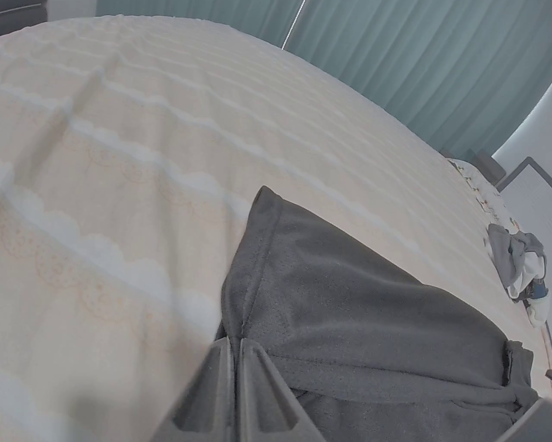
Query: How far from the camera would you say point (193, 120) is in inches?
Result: About 7.4 inches.
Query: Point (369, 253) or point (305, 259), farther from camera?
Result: Point (369, 253), it's more distant.
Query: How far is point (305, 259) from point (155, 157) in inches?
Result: Approximately 4.9 inches.
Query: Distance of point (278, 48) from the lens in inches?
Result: Roughly 36.9 inches.
